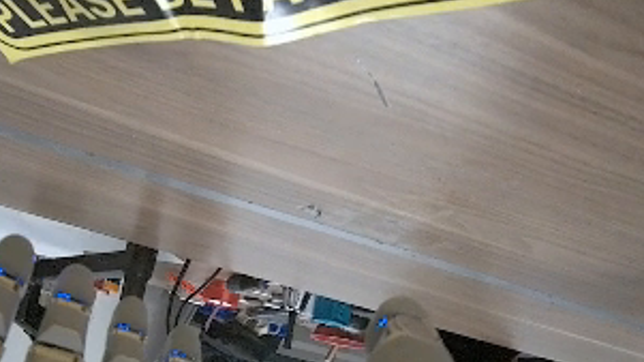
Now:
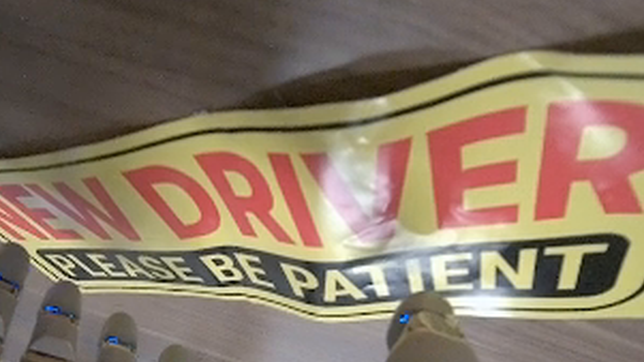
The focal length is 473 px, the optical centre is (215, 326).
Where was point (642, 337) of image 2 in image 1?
[554, 27]
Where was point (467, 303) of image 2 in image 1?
out of view
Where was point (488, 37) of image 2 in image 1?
out of view
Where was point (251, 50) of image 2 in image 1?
out of view
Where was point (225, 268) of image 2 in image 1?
out of view
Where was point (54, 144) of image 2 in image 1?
out of view
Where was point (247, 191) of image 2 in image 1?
out of view
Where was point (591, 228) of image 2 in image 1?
out of view
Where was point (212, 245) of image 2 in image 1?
out of view
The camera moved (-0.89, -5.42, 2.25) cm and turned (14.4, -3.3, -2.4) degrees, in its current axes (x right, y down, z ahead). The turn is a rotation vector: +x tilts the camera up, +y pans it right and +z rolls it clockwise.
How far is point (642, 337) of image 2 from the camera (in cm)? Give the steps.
Match in image 1: (554, 27)
Lens distortion: small, but non-square pixels can throw off triangulation
Depth by eye ≈ 16.4 cm
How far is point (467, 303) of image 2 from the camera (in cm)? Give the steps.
Match in image 1: out of view, so can't triangulate
Depth by eye ≈ 17.1 cm
